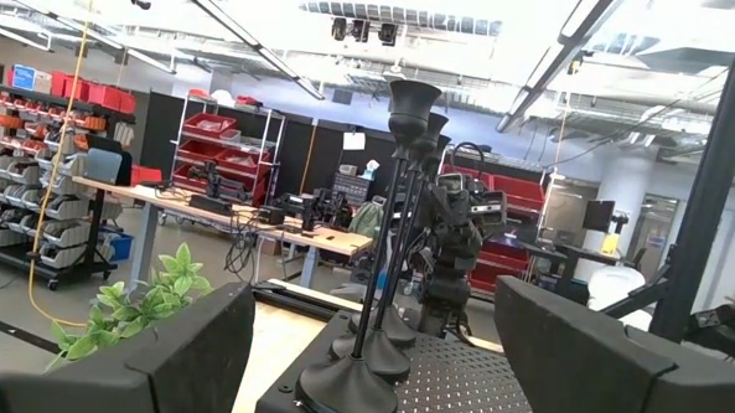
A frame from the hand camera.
**Question:** Advance the TCP 40 centimetres along its approach direction: would it remain short of the plant? Return a boolean.
**Answer:** False

**Question:** Operator check: the plant left or right of TCP?
**Answer:** Left

**Question:** In the wrist camera's image, what's the vertical gap between the plant and the gripper's pointing direction? I need it in centimetres.
**Answer:** 13.7 centimetres down

